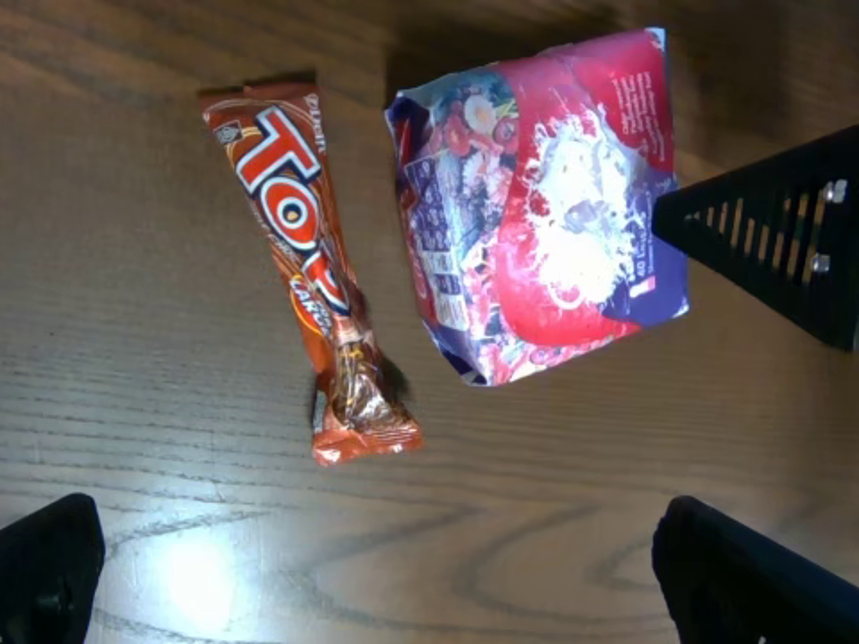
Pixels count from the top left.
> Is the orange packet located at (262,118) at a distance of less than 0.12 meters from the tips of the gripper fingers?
No
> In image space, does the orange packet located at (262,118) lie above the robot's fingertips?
Yes
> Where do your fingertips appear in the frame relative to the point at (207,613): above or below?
Above
